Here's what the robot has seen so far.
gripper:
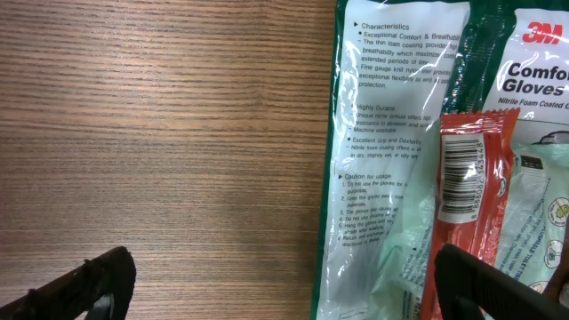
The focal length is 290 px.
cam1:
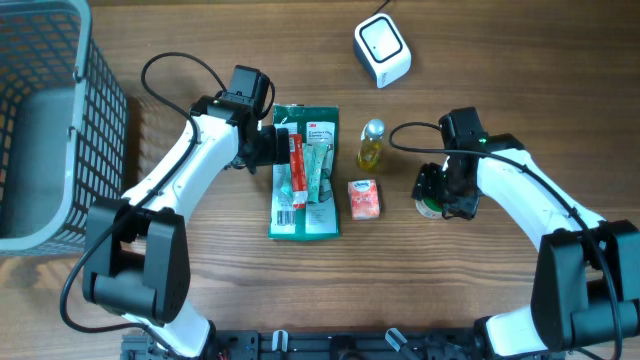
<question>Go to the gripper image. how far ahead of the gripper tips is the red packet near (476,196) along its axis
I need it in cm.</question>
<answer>1.6cm.</answer>
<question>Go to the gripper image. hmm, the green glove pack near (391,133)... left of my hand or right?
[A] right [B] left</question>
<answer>[A] right</answer>
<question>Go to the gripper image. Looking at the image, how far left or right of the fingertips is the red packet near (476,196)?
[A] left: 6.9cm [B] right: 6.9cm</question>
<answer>[B] right: 6.9cm</answer>
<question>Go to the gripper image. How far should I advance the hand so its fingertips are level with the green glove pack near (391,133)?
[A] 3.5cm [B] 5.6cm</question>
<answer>[B] 5.6cm</answer>
